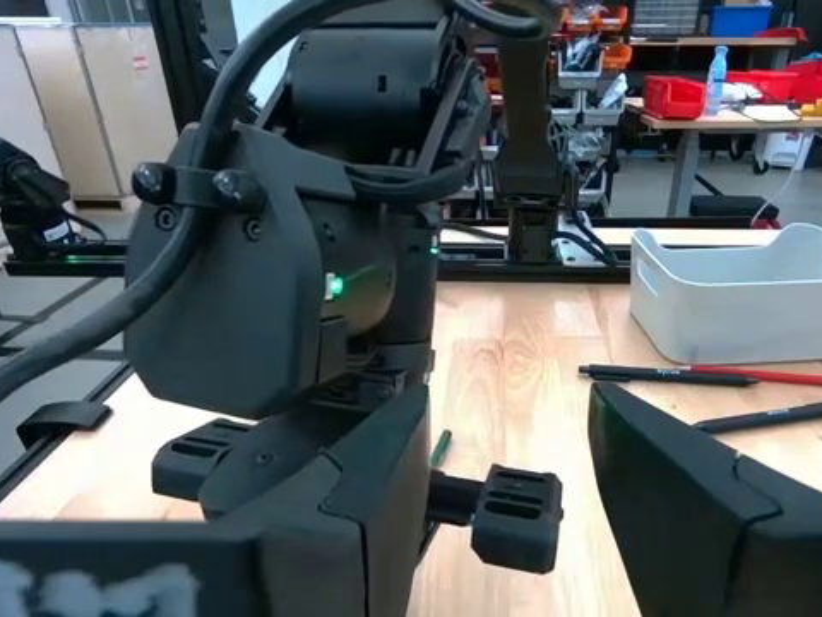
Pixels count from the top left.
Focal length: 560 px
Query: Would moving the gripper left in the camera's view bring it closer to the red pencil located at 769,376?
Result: No
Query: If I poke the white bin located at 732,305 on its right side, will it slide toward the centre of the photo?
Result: Yes
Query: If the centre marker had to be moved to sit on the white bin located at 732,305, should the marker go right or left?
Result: Right
